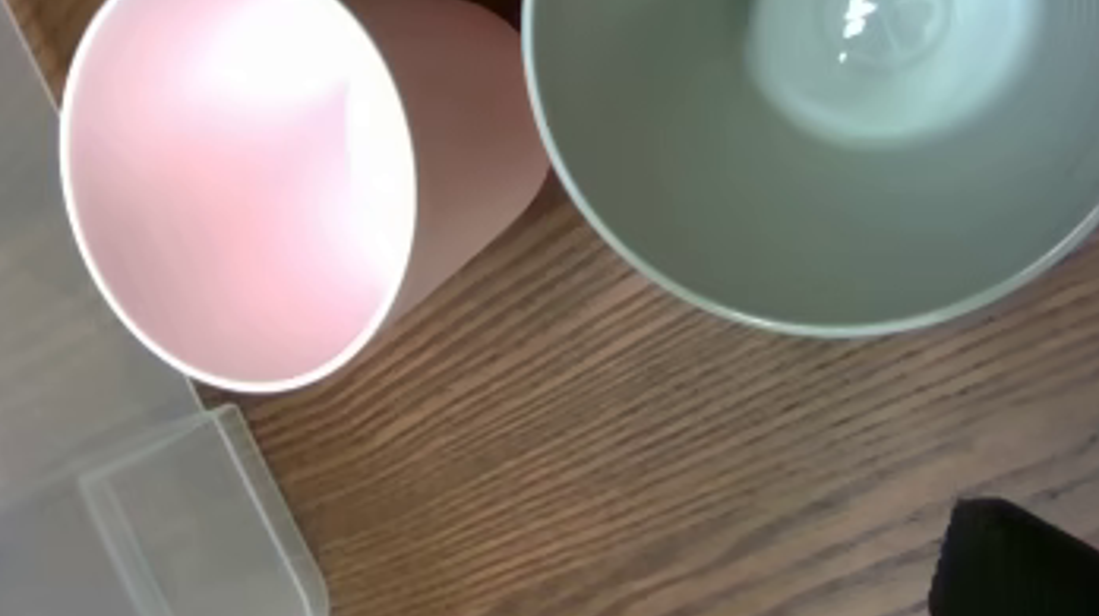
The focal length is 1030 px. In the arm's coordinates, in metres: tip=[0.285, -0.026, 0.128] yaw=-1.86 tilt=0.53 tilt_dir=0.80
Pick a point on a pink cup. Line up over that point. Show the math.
Pink cup: at (301, 146)
Spot straight below the gripper: (743, 241)
Offset right in the image: about -0.089 m
Offset up in the image: about 0.017 m
Image right, in the arm's axes = (cos(yaw), sin(yaw)) = (cos(-1.86), sin(-1.86)) = (-0.285, -0.958)
Image up, in the arm's axes = (-sin(yaw), cos(yaw)) = (0.958, -0.285)
Move = offset right * image right + offset up * image up = -0.089 * (-0.285, -0.958) + 0.017 * (0.958, -0.285) = (0.042, 0.080) m
Goal = tip + move = (0.285, -0.026) + (0.042, 0.080) = (0.327, 0.054) m
Length of the move = sqrt(0.042^2 + 0.080^2) = 0.090 m
Already lined up (within 0.02 m)? 0.090 >= 0.02, so no
